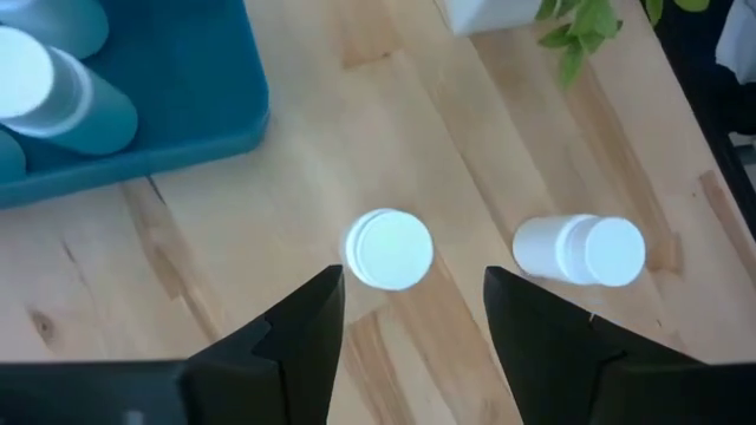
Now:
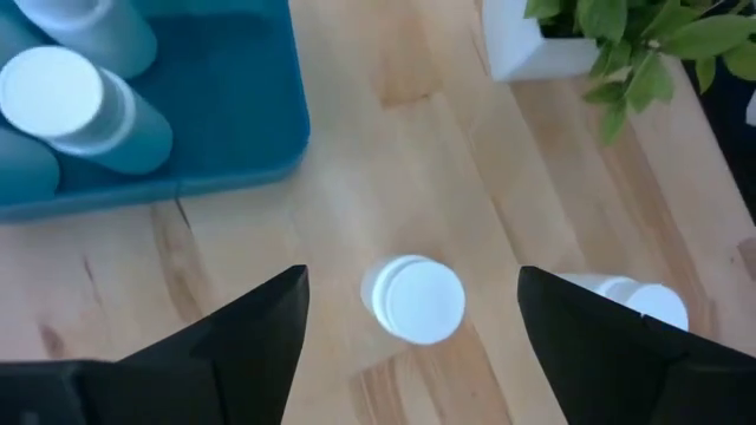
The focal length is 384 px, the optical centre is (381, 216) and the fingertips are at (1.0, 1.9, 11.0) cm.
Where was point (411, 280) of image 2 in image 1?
[379, 231]
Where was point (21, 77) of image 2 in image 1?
out of view
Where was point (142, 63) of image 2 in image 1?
[95, 42]
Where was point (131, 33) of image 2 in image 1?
[80, 12]
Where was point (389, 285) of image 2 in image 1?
[358, 239]
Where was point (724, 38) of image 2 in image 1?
out of view
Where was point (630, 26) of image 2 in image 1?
out of view
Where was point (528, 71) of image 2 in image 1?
[486, 21]
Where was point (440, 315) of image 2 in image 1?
[410, 261]
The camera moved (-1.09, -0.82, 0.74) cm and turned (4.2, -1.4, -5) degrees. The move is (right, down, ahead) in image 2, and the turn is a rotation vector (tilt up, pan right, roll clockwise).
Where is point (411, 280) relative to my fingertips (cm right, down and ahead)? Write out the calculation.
Match in image 1: (379, 231)
Lens distortion: small
With the camera's turn undone = (379, 231) rotated by (-4.2, 1.4, 5) degrees = (386, 259)
Parallax in x = 386 - 411 = -25 px
Pixels from centre = 386 - 381 = 5 px
Depth = (focal length * move right - pixels from centre * move ahead) / parallax = (384 * (-1.09) - 5 * 0.74) / (-25) = (-418.56 - 3.7) / (-25) = -422.26 / (-25) = 16.9 cm
Right of the camera = (x - centre x) * depth / focal length = (411 - 381) * 16.9 / 384 = 1.3 cm
Down from the camera = (y - centre y) * depth / focal length = (280 - 216) * 16.9 / 384 = 2.8 cm
Offset = (right, down, depth) - fingertips = (1.3, 2.8, 16.9) - (1.0, 1.9, 11.0) = (0.3, 0.9, 5.9) cm
Between the fingers? no
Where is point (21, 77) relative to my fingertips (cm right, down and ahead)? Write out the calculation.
Match in image 1: out of view, so can't triangulate
Estimated depth ~ 14.3 cm
Right of the camera ~ -13.6 cm
Down from the camera ~ -5.3 cm
Offset = (right, down, depth) - fingertips = (-13.6, -5.3, 14.3) - (1.0, 1.9, 11.0) = (-14.6, -7.2, 3.3) cm
Between the fingers? no
